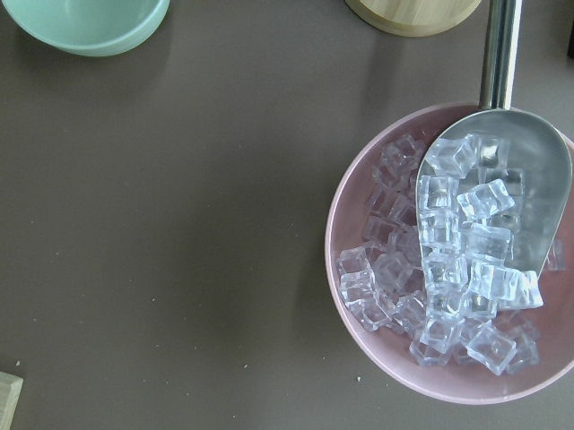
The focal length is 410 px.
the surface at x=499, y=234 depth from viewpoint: 27 centimetres
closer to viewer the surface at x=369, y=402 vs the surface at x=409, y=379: the surface at x=409, y=379
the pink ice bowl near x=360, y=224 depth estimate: 35 centimetres
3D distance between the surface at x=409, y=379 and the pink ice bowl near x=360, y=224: 13 centimetres
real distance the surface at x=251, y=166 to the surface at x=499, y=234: 20 centimetres
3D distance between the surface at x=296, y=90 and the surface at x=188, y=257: 18 centimetres
